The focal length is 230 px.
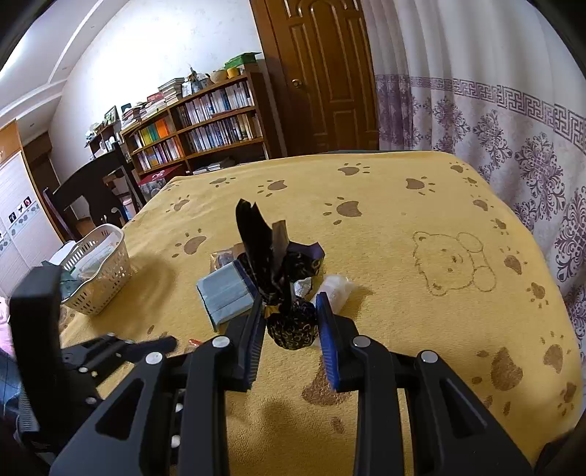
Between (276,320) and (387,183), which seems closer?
(276,320)

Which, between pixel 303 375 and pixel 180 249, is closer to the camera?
pixel 303 375

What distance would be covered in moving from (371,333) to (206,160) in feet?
6.909

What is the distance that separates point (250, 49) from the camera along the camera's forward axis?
1.254 meters

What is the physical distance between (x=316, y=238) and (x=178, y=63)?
2217 mm

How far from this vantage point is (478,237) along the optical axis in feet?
0.726

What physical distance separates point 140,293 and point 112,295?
57 millimetres

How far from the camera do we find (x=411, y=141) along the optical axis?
1067mm

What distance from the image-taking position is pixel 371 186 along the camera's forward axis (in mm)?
364

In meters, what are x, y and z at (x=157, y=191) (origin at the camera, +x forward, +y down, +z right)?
(1.719, -0.441, -1.197)

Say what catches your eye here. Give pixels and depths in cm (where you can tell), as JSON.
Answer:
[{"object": "dark twist-wrapped candy ball", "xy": [293, 321], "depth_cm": 10.7}, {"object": "yellow paw-print cloth", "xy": [402, 227], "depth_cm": 27.0}, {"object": "wooden door", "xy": [322, 74], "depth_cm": 131.2}, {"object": "white basket", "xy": [99, 271], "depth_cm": 22.1}, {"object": "dark chair", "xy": [92, 194]}]

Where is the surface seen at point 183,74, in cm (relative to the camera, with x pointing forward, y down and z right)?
(144.6, -150.5, -98.0)

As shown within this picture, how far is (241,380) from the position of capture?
0.062 m

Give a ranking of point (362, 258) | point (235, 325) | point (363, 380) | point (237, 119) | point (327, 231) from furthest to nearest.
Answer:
1. point (237, 119)
2. point (327, 231)
3. point (362, 258)
4. point (235, 325)
5. point (363, 380)

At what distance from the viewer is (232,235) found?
334 millimetres

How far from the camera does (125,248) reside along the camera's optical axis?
11.16 inches

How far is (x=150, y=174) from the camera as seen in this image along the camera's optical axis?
205.7cm

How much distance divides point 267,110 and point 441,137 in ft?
4.228
